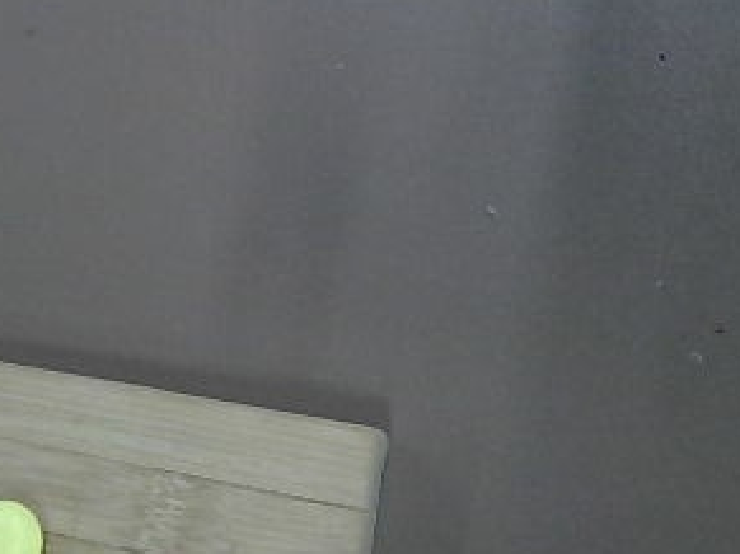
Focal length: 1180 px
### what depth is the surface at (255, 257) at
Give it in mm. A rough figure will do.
331

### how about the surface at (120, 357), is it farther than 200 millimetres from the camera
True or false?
true

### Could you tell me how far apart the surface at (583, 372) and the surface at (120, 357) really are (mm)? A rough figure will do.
129

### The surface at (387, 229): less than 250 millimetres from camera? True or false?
false

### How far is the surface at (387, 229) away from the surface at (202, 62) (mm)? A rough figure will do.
76

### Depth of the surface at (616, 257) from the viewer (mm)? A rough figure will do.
314

